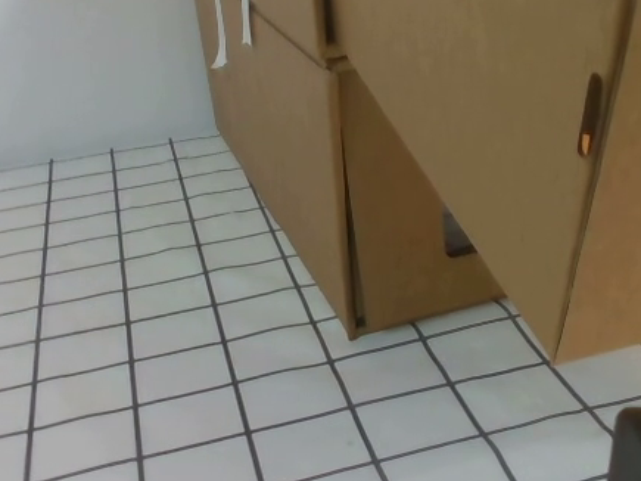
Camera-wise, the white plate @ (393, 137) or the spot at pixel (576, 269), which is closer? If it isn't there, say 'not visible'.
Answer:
not visible
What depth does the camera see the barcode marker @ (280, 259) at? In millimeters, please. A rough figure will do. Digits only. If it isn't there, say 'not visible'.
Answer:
not visible
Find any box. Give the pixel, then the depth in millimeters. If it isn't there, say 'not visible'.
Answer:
(268, 120), 426 mm
